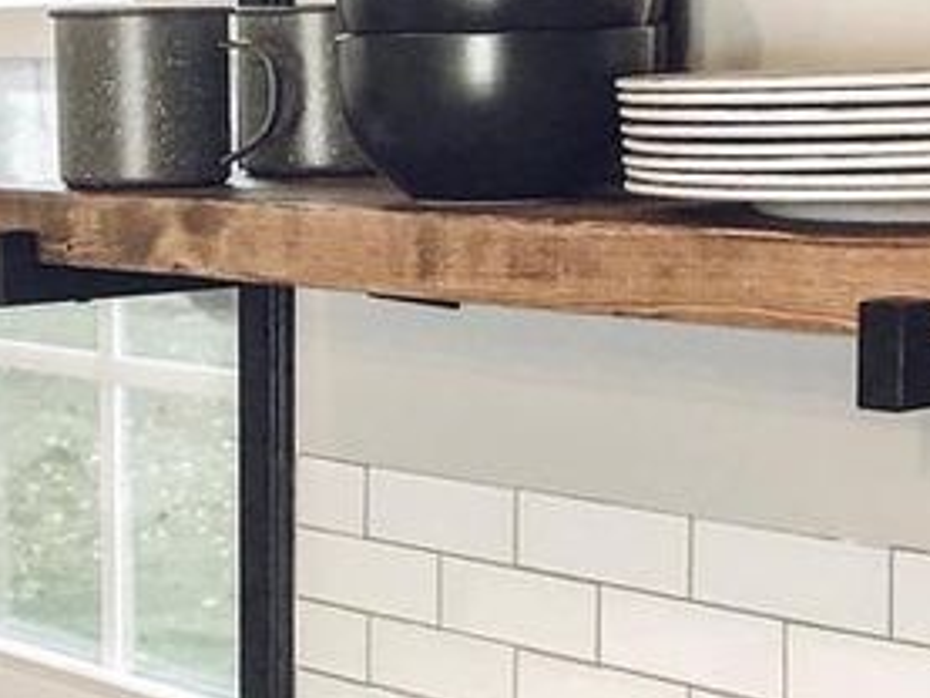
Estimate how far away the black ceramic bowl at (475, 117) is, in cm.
133.1
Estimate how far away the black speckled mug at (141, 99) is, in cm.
150.8
